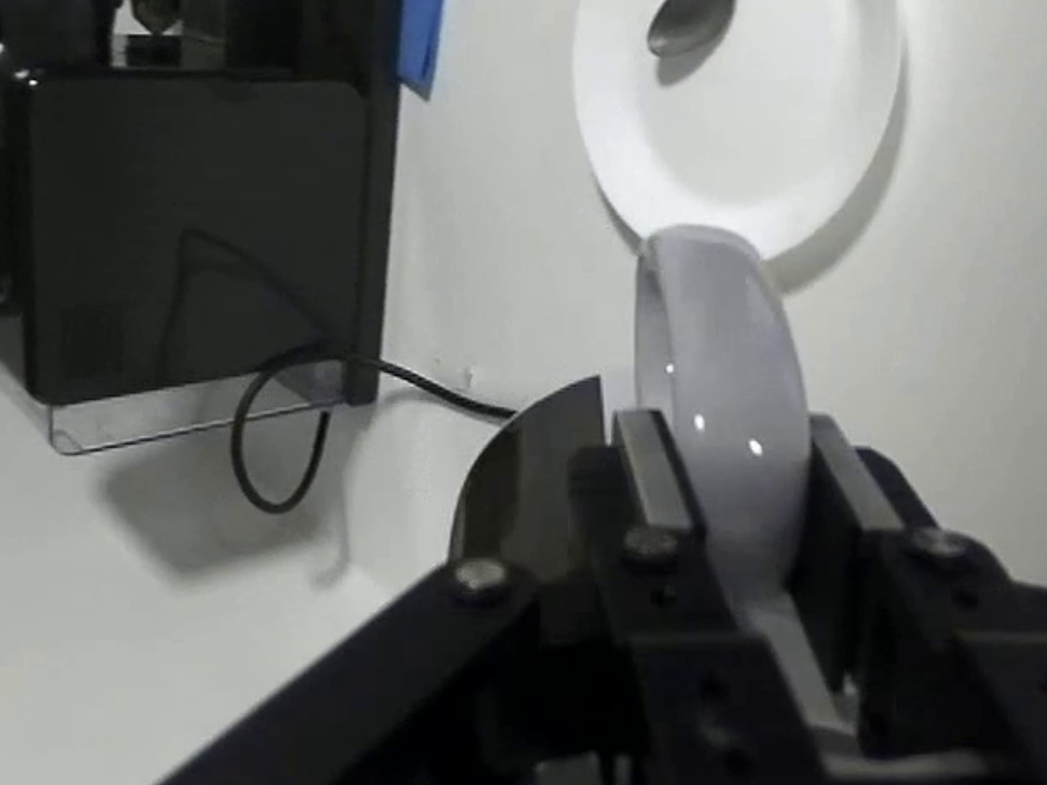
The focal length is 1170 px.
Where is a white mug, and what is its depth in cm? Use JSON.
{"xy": [714, 341], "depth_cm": 16.4}
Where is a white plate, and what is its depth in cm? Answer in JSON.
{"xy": [729, 132], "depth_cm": 53.8}
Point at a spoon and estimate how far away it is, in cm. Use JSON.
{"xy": [692, 21], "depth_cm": 53.3}
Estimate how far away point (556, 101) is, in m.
0.629
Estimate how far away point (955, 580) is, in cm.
12.2
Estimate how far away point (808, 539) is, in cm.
15.7
